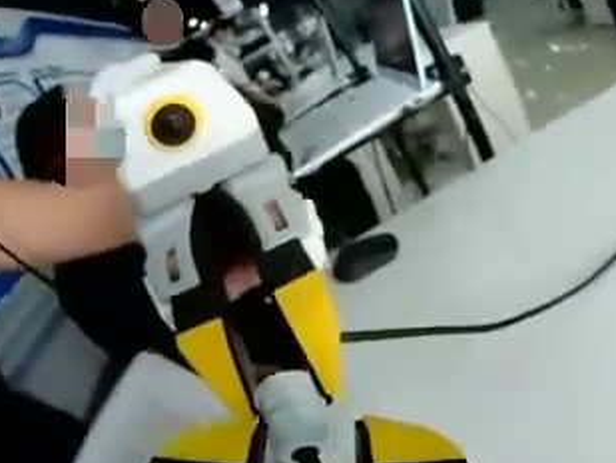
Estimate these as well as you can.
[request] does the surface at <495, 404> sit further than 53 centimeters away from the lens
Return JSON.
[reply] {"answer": false}
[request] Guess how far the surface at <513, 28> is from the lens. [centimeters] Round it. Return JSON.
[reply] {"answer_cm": 393}
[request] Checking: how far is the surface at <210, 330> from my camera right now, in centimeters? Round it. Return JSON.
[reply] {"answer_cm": 17}
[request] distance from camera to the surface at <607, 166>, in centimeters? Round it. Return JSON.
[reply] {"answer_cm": 45}
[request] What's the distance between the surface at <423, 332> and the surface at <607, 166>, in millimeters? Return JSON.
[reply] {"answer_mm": 335}
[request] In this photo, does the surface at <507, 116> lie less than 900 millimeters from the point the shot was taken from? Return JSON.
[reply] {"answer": false}
